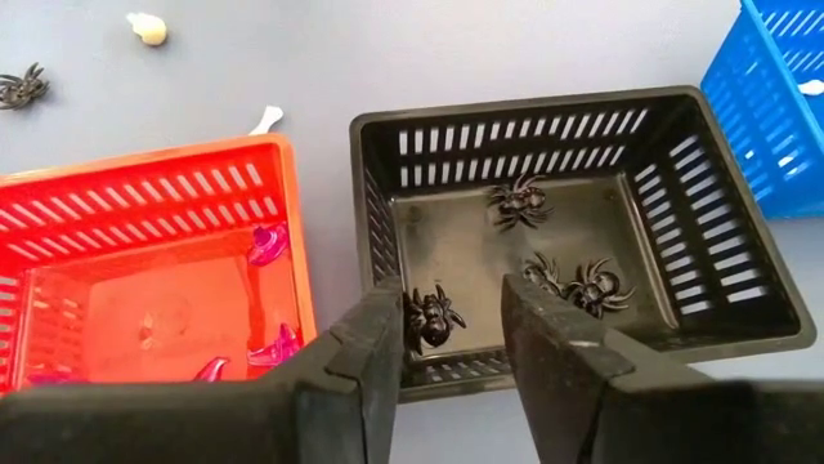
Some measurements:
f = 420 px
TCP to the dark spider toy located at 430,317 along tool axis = 7.2 centimetres
